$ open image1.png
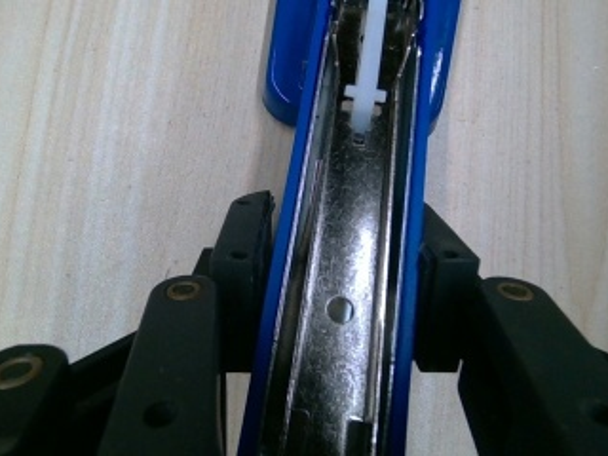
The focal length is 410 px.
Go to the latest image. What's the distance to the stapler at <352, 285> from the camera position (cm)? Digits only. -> 7.0
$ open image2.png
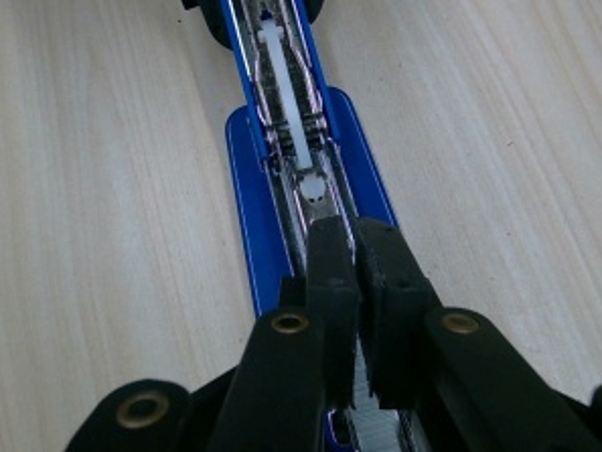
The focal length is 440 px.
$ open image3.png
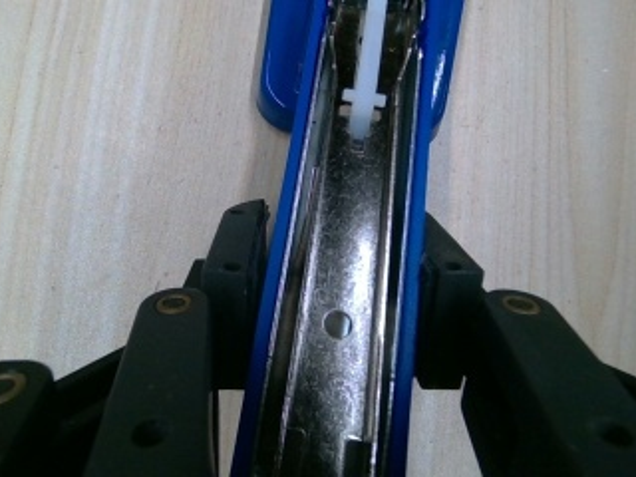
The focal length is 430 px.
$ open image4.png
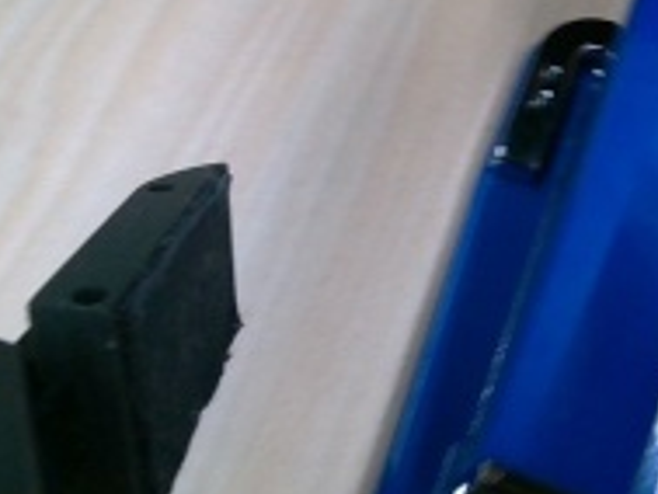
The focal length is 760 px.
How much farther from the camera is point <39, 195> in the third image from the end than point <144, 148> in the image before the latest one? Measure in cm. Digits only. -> 5.4
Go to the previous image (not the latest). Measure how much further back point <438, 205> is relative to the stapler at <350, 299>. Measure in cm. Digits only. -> 4.7
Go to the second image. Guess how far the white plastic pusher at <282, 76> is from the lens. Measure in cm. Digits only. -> 13.8
